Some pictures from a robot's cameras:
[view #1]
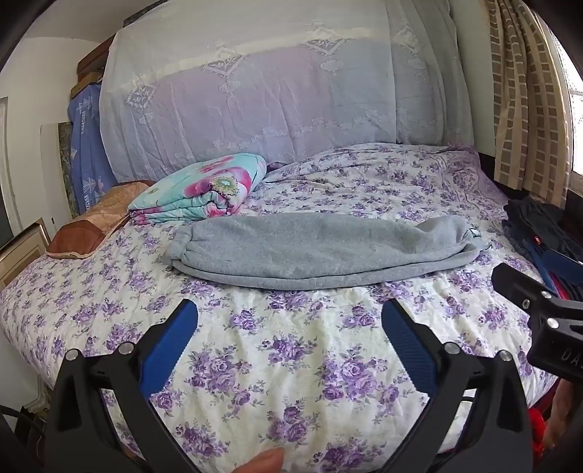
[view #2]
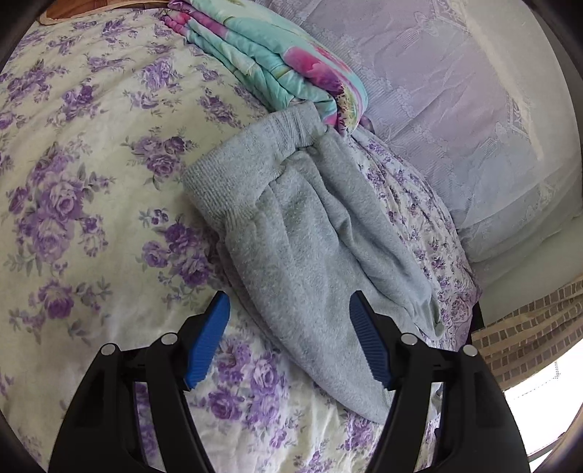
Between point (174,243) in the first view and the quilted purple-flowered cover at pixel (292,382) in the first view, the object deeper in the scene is point (174,243) in the first view.
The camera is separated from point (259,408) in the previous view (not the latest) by 18 cm.
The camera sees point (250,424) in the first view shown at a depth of 16 cm.
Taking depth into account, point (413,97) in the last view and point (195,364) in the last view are 76 cm apart.
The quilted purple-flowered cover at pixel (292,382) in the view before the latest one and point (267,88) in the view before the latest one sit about 98 cm from each other.
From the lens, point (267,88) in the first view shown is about 78 cm away.
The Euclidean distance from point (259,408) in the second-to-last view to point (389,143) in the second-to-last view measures 97 cm.
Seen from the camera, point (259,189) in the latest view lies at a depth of 14 cm.
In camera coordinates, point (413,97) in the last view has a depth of 50 cm.
